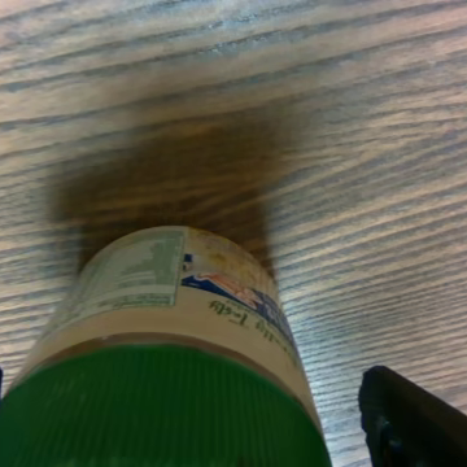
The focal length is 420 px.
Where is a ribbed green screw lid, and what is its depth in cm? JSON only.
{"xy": [151, 406], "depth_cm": 6.2}
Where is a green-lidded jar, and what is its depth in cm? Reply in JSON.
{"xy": [162, 383], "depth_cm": 6.6}
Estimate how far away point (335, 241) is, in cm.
12.7
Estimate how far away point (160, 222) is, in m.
0.126
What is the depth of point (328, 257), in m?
0.129
